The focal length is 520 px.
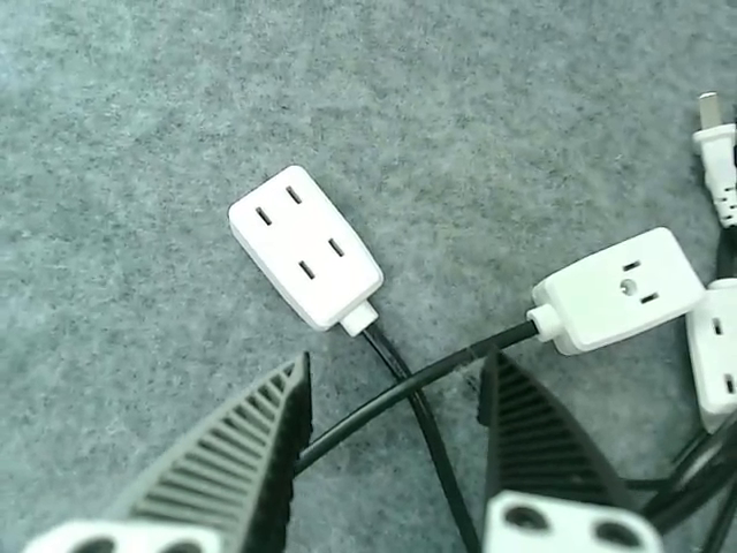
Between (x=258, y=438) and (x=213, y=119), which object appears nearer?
(x=258, y=438)

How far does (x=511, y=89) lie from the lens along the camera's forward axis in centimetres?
17.7

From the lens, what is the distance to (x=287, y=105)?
0.16 metres

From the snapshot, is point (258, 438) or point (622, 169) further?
point (622, 169)

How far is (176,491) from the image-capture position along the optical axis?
0.08 metres

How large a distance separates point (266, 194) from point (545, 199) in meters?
0.09

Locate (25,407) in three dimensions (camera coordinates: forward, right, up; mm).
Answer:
(132, -83, -34)

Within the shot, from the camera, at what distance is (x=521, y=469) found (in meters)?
0.08

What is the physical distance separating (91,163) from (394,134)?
0.295ft

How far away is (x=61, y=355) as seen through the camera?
0.447 ft

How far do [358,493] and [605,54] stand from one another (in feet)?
0.54

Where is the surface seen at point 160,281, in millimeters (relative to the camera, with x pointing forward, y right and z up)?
(144, -54, -3)

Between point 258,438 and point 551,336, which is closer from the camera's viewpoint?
point 258,438

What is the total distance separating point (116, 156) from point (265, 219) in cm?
5.1

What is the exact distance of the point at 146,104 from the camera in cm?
15.6

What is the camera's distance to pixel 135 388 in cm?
13.6

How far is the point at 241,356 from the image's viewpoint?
0.14 metres

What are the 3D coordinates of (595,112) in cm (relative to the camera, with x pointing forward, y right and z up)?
(17.9, 8.1, 5.4)

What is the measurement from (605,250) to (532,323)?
0.03 metres

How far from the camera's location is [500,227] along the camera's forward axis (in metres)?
0.16

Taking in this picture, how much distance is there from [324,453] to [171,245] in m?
0.07
